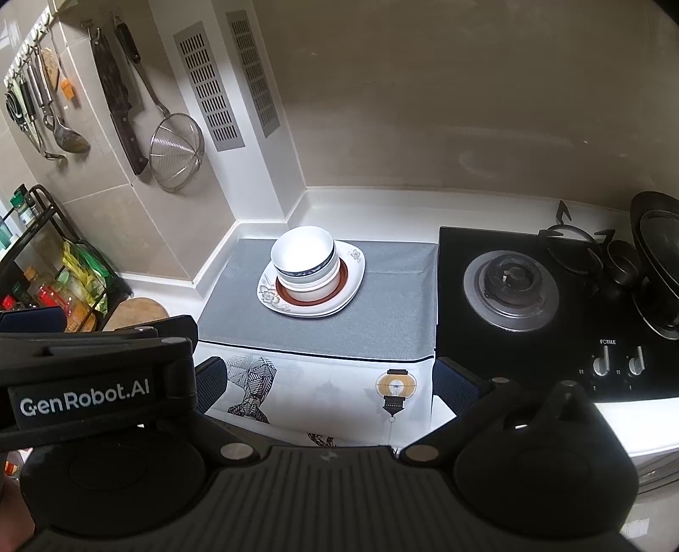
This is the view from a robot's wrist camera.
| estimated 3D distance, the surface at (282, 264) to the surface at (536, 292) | 47.2 cm |
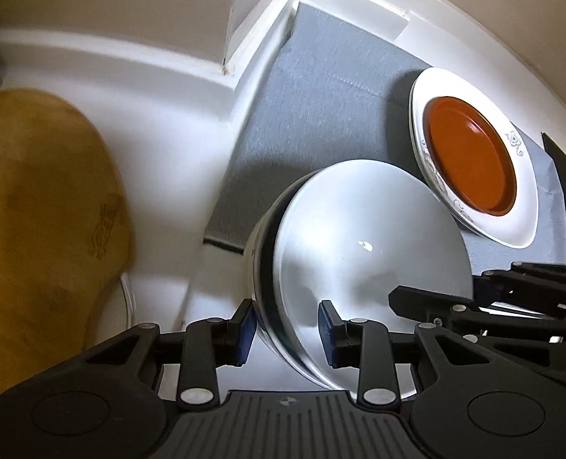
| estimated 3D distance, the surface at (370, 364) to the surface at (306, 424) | 2.9 cm |
